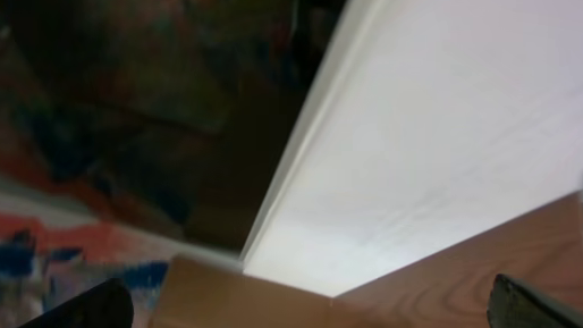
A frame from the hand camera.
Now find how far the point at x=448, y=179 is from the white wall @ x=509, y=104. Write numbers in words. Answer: Seventeen centimetres
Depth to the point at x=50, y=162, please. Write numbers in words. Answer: One hundred forty-three centimetres
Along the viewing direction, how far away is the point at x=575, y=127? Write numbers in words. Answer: Thirty-nine centimetres
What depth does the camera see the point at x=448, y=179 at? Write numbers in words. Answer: Fifty-three centimetres
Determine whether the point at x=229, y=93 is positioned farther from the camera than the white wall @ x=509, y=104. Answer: Yes
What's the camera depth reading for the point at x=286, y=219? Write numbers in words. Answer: Eighty-one centimetres
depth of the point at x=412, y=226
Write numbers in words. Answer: Seventy centimetres
